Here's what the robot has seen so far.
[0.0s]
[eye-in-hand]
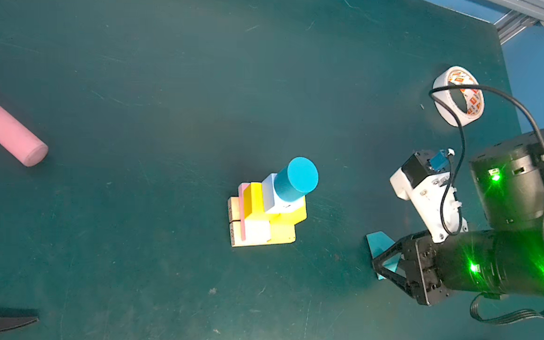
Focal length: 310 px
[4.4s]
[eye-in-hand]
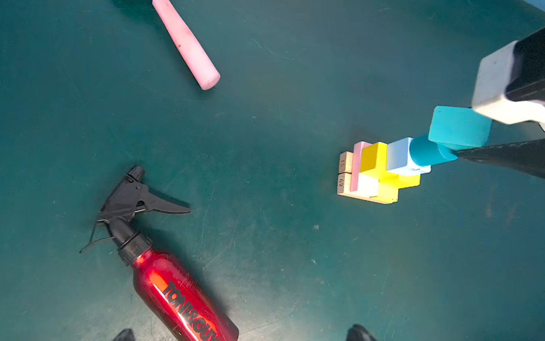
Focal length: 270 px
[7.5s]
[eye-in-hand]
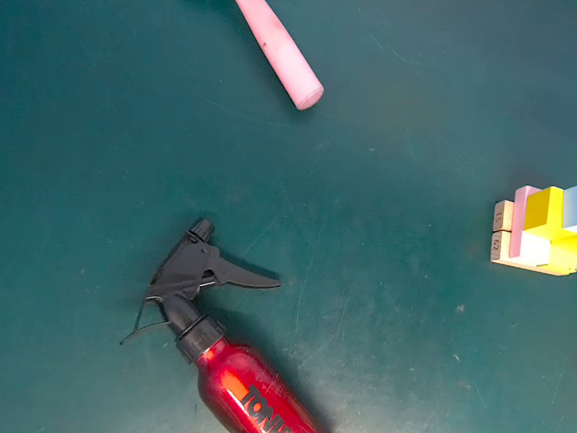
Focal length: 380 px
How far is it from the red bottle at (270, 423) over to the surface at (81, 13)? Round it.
I'd say 30cm.
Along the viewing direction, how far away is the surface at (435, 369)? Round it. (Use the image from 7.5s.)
Its depth is about 29cm.
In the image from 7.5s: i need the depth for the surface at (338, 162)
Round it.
It's 32cm away.
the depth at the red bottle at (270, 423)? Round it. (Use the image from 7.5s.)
Approximately 23cm.
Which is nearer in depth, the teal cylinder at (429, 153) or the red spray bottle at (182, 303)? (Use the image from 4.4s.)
The red spray bottle is nearer.
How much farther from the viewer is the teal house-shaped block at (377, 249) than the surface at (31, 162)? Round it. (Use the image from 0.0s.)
Around 13cm deeper.
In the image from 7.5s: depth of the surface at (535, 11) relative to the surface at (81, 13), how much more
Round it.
Around 5cm, I think.
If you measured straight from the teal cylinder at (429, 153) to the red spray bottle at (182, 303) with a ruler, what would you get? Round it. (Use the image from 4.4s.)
The distance is about 27cm.
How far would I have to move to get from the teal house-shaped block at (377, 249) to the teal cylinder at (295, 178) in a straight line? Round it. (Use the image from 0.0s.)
Estimated: 21cm.
